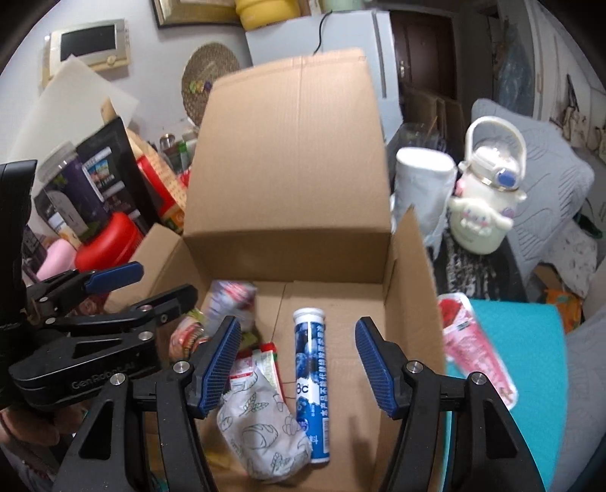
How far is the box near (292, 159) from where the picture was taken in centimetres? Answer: I'd say 22.4 centimetres.
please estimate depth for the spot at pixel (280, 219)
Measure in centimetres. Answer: I'd say 22.5 centimetres.
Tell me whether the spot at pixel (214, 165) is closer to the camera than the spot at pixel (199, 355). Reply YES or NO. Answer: NO
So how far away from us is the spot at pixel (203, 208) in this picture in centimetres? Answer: About 24.9 centimetres.
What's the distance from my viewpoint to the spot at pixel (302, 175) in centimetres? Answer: Depth: 22.1 centimetres.
